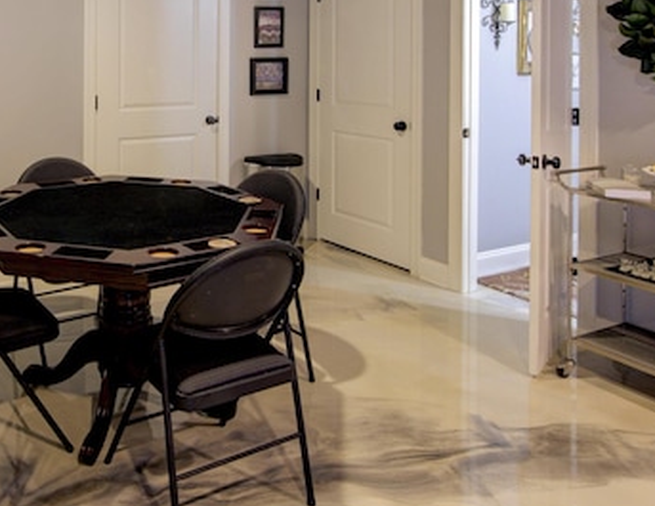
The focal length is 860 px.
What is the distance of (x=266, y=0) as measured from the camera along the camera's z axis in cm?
622

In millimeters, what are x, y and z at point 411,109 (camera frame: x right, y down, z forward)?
(538, -921, 5615)

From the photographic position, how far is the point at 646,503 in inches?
111

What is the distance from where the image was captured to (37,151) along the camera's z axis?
5.35 metres

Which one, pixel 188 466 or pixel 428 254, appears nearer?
pixel 188 466

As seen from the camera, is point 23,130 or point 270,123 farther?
point 270,123

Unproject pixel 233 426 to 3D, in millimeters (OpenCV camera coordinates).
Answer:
(-368, 684, 3363)

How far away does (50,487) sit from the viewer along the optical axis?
285 cm

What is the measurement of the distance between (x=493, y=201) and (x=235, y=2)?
7.44 ft

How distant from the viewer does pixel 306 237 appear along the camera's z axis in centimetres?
671

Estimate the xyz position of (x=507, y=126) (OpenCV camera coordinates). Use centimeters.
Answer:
(117, -82, 571)

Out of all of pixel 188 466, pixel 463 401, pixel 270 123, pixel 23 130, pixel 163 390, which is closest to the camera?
pixel 163 390

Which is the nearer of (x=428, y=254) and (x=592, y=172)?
(x=592, y=172)

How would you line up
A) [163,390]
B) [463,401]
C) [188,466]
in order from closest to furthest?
[163,390] → [188,466] → [463,401]

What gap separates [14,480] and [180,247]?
1002 millimetres

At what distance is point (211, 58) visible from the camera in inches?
238

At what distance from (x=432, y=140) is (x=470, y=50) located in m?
0.61

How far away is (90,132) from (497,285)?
2.80m

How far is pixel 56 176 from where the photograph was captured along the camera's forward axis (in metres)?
4.43

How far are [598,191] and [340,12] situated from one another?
3052 mm

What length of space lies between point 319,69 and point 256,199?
2.98 metres

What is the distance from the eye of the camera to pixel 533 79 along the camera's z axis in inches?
145

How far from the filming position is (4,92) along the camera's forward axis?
5180 millimetres
